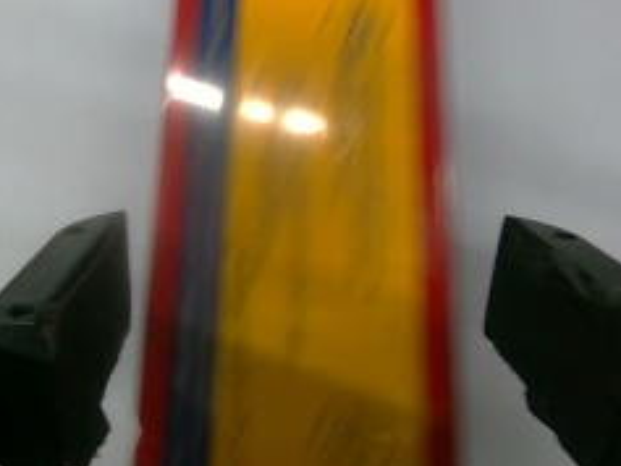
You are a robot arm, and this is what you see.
the box at (315, 278) depth estimate = 11.5cm
